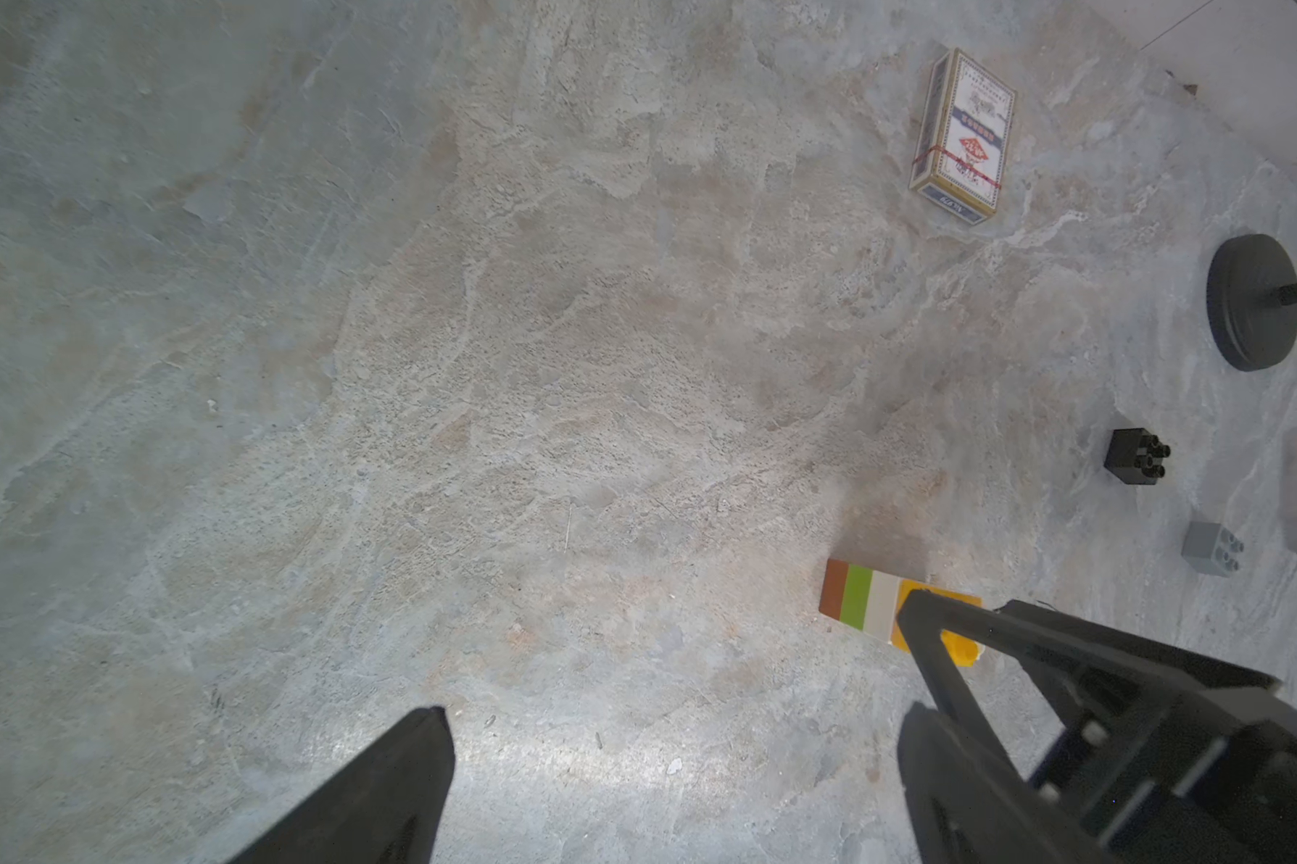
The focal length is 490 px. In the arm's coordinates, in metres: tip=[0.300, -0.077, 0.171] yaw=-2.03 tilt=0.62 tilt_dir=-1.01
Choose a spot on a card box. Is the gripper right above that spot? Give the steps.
Card box: pixel (963, 137)
Where the gripper would land: (567, 576)
Offset right in the picture ≈ 0.241 m
Offset up in the picture ≈ 0.246 m
Picture right, in the arm's axes = (cos(yaw), sin(yaw)) = (cos(-2.03), sin(-2.03)) = (-0.443, -0.896)
Picture up, in the arm's axes = (-sin(yaw), cos(yaw)) = (0.896, -0.443)
Move = offset right · picture right + offset up · picture up = 0.241 · (-0.443, -0.896) + 0.246 · (0.896, -0.443) = (0.114, -0.325) m
Goal = tip + move = (0.300, -0.077) + (0.114, -0.325) = (0.414, -0.402) m
Length of the move = √(0.114² + (-0.325)²) = 0.344 m
Lined up (within 0.02 m)? 0.344 ≥ 0.02, so no
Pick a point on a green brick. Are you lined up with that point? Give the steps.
Green brick: pixel (857, 597)
Where the gripper would land: (567, 576)
Offset right in the picture ≈ 0.152 m
Offset up in the picture ≈ -0.016 m
Picture right, in the arm's axes = (cos(yaw), sin(yaw)) = (cos(-2.03), sin(-2.03)) = (-0.443, -0.896)
Picture up, in the arm's axes = (-sin(yaw), cos(yaw)) = (0.896, -0.443)
Move = offset right · picture right + offset up · picture up = 0.152 · (-0.443, -0.896) + (-0.016) · (0.896, -0.443) = (-0.082, -0.129) m
Goal = tip + move = (0.300, -0.077) + (-0.082, -0.129) = (0.218, -0.206) m
Length of the move = √((-0.082)² + (-0.129)²) = 0.153 m
Lined up (within 0.02 m)? 0.153 ≥ 0.02, so no
